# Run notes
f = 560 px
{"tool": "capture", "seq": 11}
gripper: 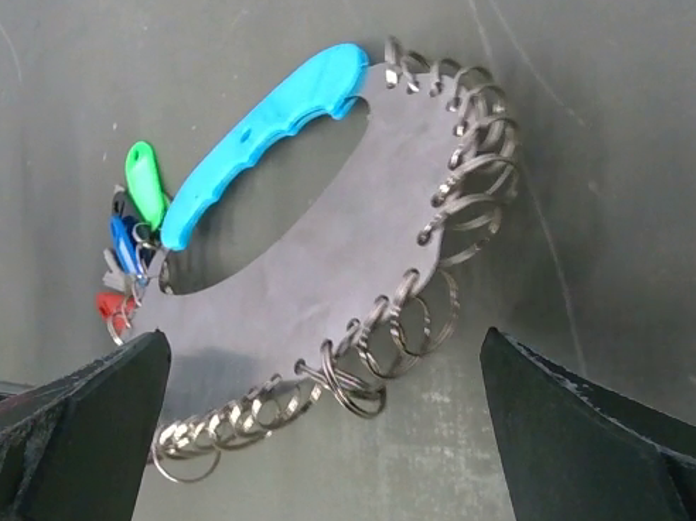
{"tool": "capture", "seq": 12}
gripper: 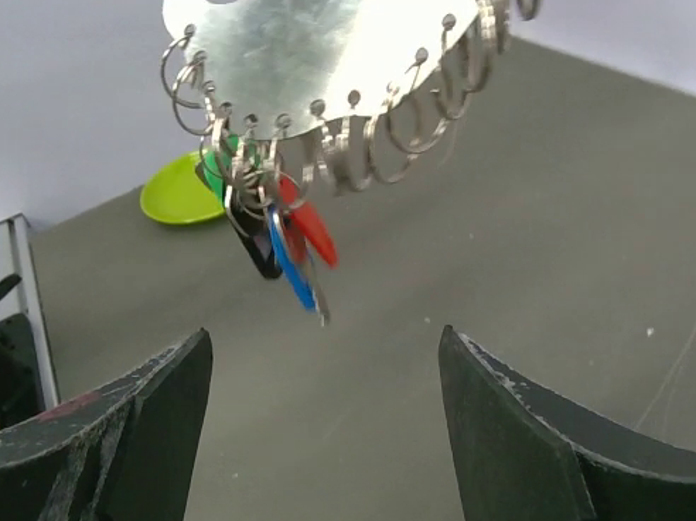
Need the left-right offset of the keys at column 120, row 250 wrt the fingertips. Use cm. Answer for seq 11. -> 10.2 centimeters left, more or less.
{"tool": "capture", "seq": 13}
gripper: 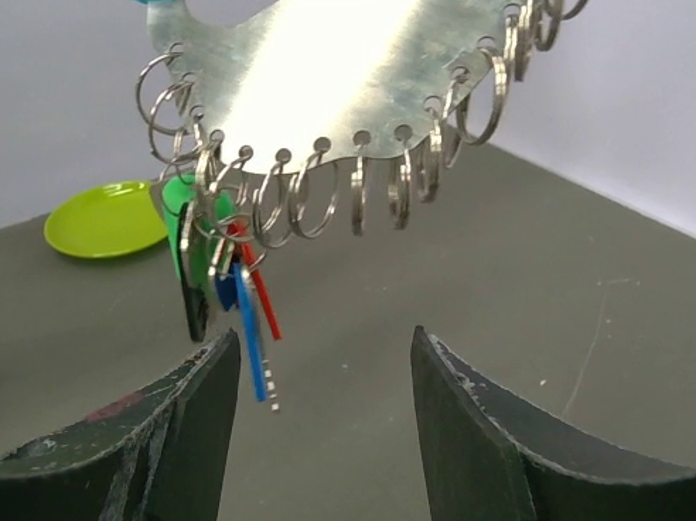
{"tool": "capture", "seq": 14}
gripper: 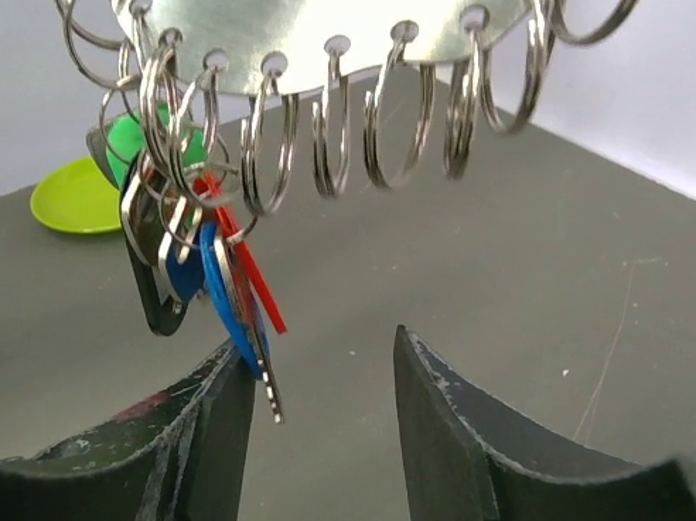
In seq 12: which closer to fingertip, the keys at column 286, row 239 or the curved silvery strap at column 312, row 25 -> Closest is the keys.
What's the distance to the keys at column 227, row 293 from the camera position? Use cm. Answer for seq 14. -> 11.1 centimeters from the camera.
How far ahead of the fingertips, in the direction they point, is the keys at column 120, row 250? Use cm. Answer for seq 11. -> Roughly 9.9 centimeters.
